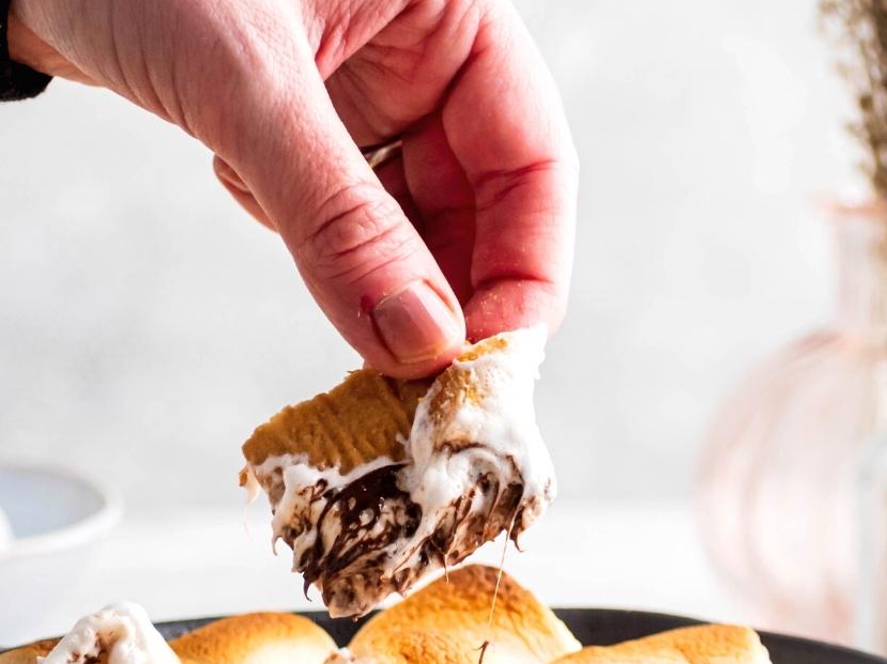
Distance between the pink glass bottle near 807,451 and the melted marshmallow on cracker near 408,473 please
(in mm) 482 mm
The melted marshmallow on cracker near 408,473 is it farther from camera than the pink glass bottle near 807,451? no
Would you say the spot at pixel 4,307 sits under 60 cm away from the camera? no
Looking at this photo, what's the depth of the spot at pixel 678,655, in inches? 27.4 in
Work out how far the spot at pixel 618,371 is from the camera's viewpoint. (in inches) 60.7 in
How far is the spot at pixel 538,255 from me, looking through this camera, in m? 0.766 m
